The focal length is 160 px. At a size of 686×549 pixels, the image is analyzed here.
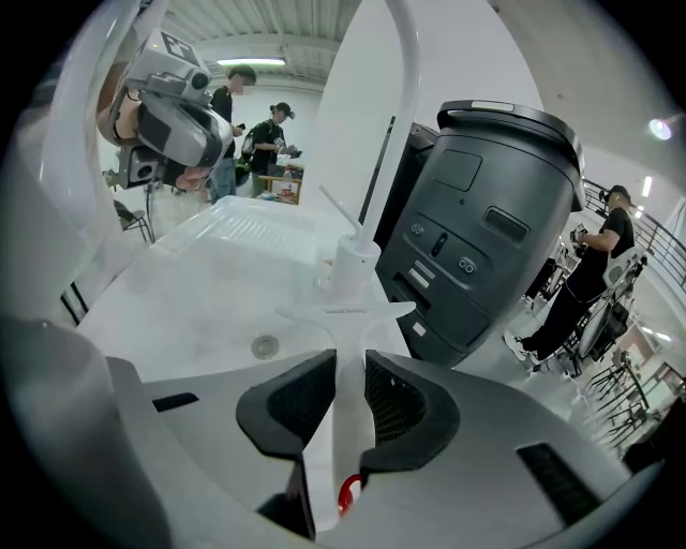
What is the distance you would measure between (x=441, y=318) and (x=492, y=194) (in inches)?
16.47

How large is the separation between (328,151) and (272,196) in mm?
678

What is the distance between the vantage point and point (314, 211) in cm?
57.5

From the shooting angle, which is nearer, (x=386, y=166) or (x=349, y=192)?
(x=386, y=166)

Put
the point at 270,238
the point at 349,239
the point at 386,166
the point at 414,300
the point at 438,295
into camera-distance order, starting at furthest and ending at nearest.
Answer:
the point at 414,300
the point at 438,295
the point at 270,238
the point at 349,239
the point at 386,166

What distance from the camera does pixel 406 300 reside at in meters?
0.620

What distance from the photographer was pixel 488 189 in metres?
0.338

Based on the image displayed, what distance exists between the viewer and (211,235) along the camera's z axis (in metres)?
0.335

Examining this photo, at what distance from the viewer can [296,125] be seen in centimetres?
188.8

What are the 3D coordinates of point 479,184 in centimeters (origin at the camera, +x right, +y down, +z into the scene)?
(37.2, -25.5, 35.6)

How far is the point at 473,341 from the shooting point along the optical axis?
1.448ft

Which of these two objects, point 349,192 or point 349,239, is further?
point 349,192

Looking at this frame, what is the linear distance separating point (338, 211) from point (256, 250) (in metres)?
0.342

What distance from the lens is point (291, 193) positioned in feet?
3.323

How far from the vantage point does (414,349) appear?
23.70 inches

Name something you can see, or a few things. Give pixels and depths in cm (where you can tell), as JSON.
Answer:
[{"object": "dark grey machine", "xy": [482, 214], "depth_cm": 36.4}, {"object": "squeegee", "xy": [345, 313]}, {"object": "drain", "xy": [264, 346]}]

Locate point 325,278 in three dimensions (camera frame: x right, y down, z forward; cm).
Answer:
(-4.8, 0.9, 31.1)

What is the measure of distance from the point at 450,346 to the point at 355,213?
609 mm
